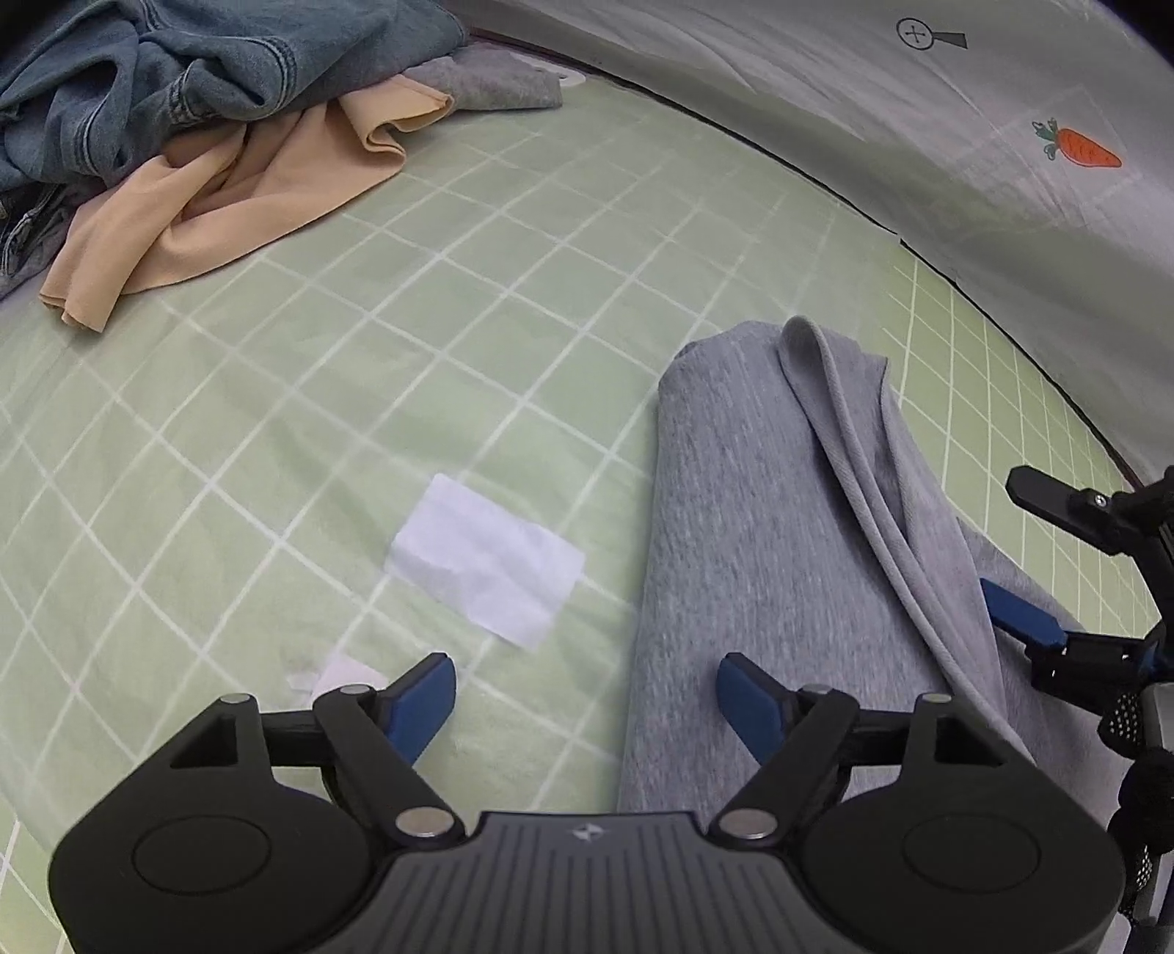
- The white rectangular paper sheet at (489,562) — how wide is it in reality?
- 3.7 centimetres
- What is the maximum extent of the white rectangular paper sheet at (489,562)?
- 5.9 centimetres
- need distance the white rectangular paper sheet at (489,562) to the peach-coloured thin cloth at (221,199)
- 24.3 centimetres
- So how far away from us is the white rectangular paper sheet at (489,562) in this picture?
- 17.9 centimetres
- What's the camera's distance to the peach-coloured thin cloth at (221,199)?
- 19.9 centimetres
